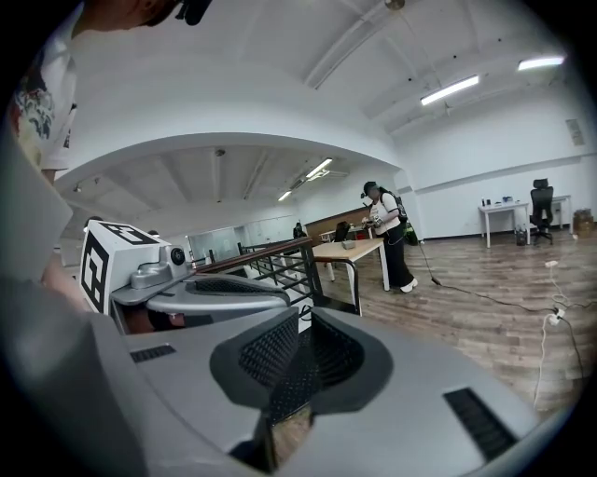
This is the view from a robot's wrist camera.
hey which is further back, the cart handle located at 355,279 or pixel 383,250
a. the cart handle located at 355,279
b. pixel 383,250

b. pixel 383,250

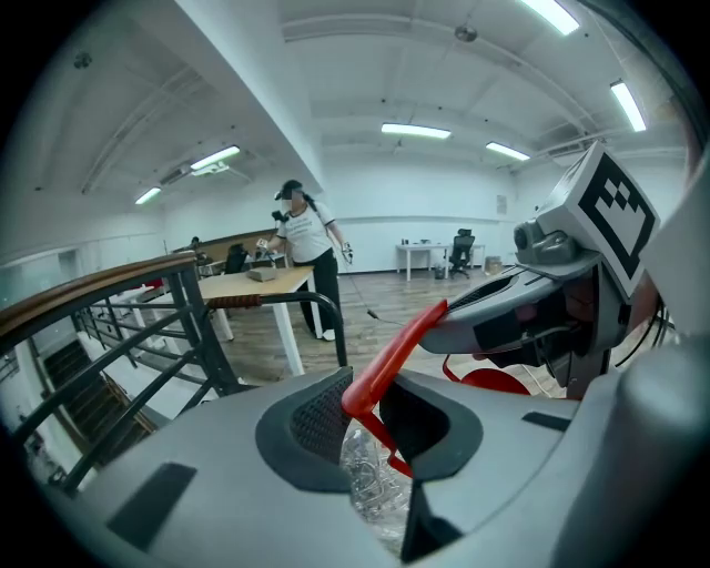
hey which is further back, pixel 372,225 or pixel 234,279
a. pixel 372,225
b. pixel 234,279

a. pixel 372,225

